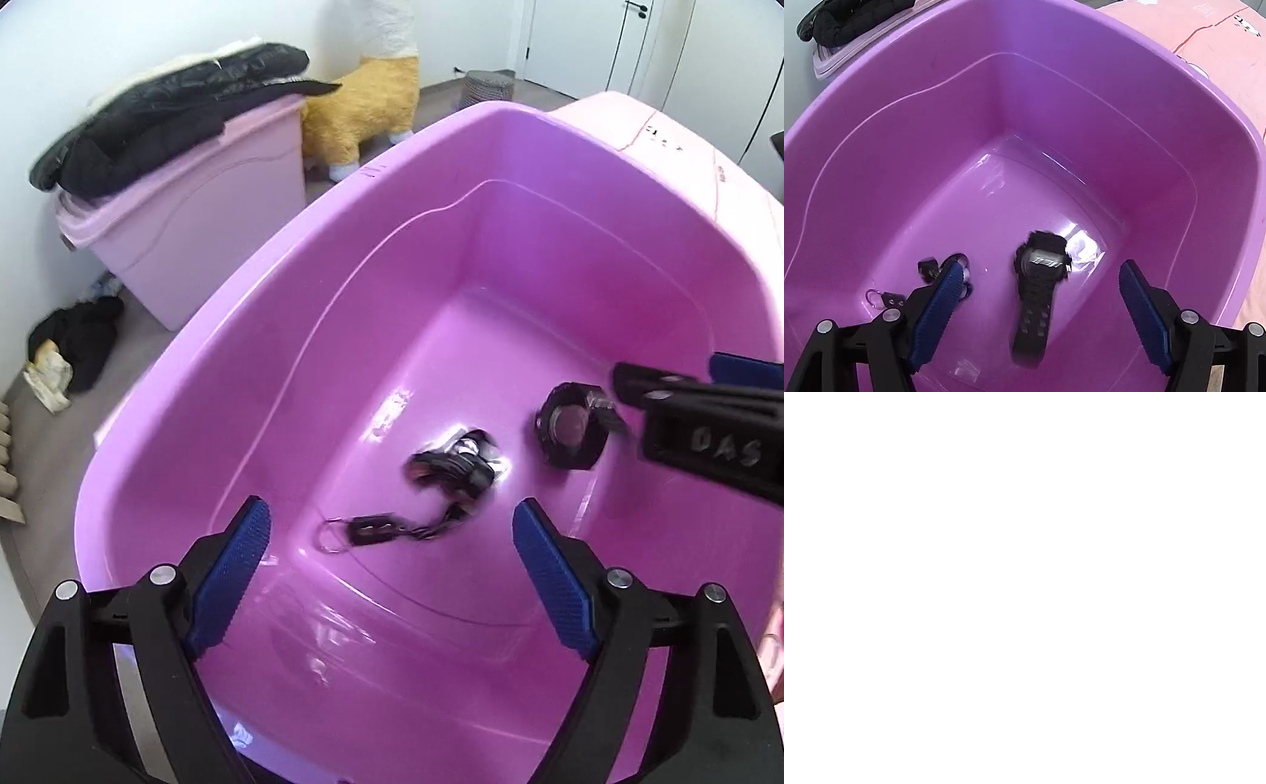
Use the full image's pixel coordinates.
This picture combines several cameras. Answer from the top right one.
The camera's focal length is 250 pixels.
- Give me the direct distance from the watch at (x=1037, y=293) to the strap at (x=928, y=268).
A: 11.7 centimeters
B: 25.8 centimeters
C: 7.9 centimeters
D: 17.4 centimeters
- A
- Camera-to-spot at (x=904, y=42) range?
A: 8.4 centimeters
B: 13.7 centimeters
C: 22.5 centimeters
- B
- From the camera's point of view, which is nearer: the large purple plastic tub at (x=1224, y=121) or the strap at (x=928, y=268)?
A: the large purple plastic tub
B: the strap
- A
